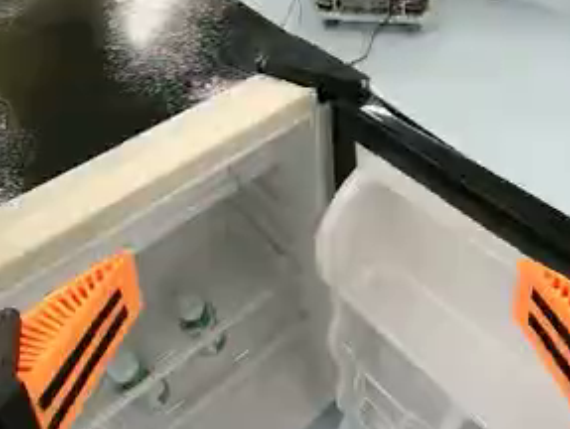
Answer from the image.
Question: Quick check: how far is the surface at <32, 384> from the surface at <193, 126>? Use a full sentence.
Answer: The surface at <193, 126> lies at a distance from the surface at <32, 384> of about 26.2 cm.

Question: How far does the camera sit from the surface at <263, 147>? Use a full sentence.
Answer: The distance between the lens and the surface at <263, 147> is 38.6 cm.

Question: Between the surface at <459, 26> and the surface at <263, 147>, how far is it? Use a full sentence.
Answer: The surface at <459, 26> lies at a distance from the surface at <263, 147> of about 167.9 cm.

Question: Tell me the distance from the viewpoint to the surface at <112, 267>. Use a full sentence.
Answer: The z-distance from the camera to the surface at <112, 267> is 17.4 cm.

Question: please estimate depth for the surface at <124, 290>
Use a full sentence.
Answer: The camera's distance to the surface at <124, 290> comes out to 17.5 cm.

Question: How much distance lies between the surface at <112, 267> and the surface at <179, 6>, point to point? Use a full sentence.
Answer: A string stretched from the surface at <112, 267> to the surface at <179, 6> would measure 38.5 cm.

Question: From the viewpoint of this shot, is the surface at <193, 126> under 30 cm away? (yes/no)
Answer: No

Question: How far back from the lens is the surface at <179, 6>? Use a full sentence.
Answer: From the viewpoint of this photo, the surface at <179, 6> is 47.9 cm away.

